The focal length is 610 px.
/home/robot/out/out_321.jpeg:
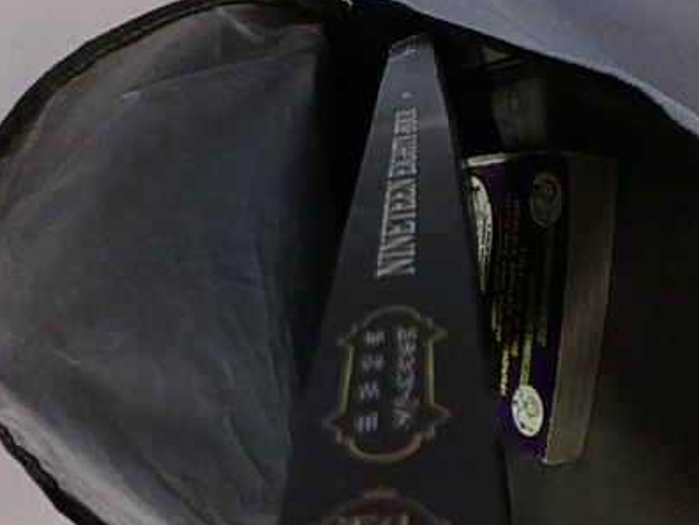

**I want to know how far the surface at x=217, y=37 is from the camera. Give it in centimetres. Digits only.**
25.2

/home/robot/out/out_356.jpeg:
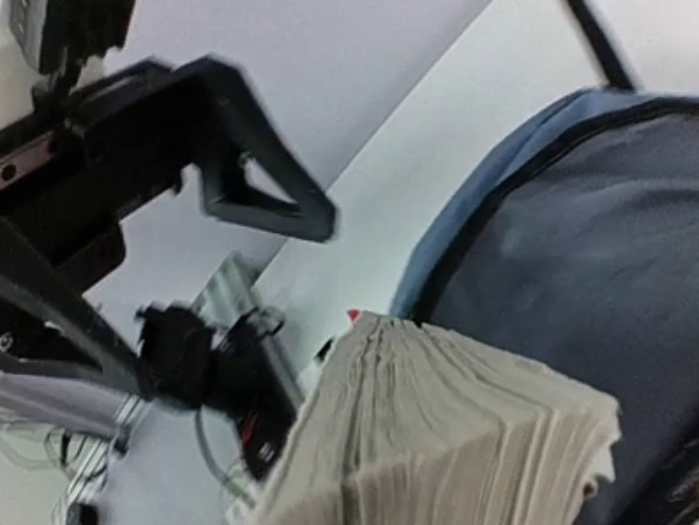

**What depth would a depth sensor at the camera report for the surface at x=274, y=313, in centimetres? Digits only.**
68.6

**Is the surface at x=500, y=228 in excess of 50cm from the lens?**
No.

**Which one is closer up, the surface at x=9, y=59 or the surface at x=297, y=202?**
surface at x=9, y=59

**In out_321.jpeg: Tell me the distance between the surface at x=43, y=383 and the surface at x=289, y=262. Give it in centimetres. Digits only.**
12.2

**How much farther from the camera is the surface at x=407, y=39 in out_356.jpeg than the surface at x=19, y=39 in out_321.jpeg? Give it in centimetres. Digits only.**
12.5

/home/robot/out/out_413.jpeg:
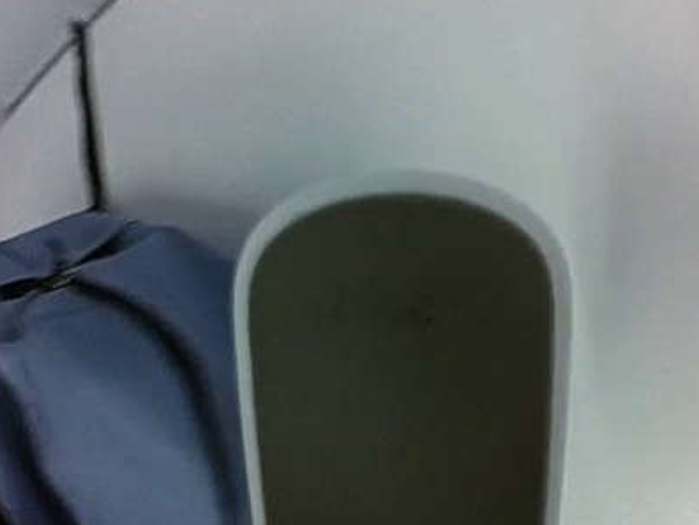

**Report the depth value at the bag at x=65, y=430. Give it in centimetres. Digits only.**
26.9

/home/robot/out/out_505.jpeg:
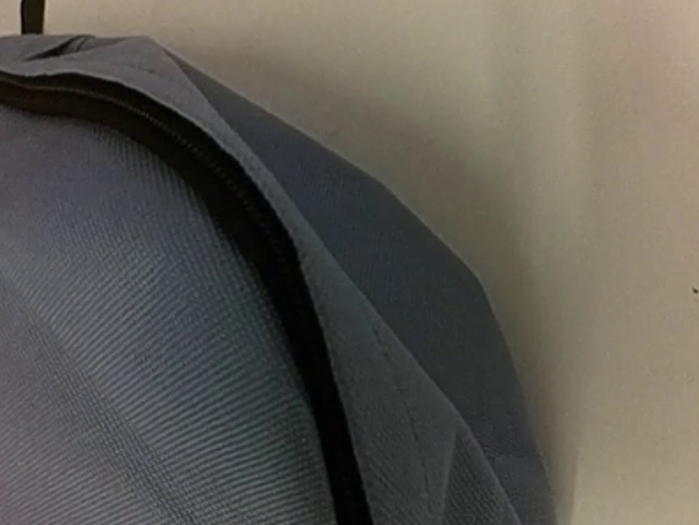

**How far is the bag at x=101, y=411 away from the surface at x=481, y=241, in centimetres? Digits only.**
12.2

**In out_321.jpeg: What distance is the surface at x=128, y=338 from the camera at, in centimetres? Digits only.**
24.7

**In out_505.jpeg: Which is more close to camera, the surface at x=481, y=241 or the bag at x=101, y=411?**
bag at x=101, y=411

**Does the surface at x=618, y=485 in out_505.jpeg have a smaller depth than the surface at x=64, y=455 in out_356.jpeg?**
Yes.

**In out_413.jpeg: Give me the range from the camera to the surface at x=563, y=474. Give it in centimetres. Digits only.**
22.7

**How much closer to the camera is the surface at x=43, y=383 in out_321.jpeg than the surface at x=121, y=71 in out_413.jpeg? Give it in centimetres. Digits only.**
28.0

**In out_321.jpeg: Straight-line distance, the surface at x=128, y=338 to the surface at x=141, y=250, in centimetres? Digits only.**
3.7

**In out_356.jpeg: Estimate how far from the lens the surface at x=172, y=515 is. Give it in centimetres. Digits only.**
65.8

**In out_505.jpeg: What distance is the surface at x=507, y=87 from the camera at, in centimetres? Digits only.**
19.1

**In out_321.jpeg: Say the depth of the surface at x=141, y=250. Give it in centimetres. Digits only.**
24.8

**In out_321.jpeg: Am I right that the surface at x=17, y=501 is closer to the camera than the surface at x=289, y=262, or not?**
No.

